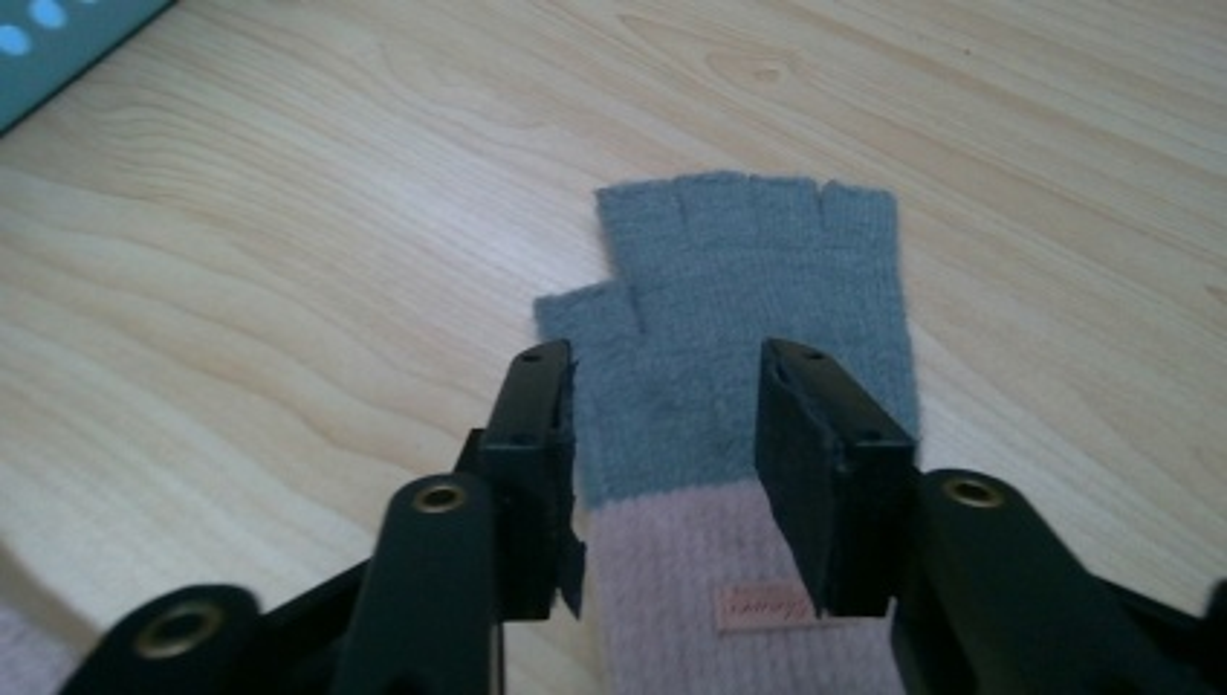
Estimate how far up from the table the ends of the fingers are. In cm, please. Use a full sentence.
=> To bring its tips level with the table, the hand must descend 6.8cm.
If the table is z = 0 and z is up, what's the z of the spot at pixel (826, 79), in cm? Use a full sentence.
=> Measured up from the table, the spot at pixel (826, 79) is at 0.0cm.
